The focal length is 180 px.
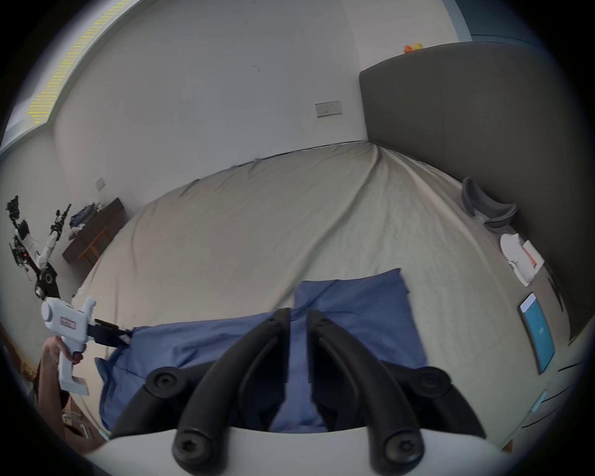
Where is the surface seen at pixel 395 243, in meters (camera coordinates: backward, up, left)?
(-0.319, -0.010, -0.198)

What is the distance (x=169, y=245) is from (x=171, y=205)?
0.554m

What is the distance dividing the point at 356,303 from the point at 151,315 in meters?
0.444

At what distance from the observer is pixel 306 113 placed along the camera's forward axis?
98.6 centimetres

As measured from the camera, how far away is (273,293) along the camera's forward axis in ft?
0.973

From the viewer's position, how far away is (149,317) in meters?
0.292

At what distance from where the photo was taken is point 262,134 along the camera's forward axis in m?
1.049

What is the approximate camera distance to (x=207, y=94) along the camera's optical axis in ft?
2.646

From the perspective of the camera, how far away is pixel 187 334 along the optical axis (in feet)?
0.788

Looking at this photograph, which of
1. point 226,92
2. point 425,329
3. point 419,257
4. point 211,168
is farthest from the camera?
point 211,168

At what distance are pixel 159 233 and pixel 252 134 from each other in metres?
0.853

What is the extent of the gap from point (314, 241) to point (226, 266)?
20.7cm

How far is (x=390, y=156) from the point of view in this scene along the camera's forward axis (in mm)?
716

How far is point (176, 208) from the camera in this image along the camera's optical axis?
32.14 inches

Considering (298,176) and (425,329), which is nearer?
(425,329)

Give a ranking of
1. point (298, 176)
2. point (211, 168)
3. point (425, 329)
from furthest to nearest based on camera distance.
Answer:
1. point (211, 168)
2. point (298, 176)
3. point (425, 329)

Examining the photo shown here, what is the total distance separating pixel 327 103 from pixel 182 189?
1.194m

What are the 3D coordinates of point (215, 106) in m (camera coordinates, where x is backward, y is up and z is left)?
(-0.873, 0.879, 0.545)

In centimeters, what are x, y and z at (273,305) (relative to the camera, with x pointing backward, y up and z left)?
(-27.8, -11.0, 3.9)

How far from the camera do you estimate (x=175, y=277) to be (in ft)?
1.268

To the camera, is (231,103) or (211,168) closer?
(231,103)

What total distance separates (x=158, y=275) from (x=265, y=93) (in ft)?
3.802

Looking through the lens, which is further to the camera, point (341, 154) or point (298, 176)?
point (341, 154)
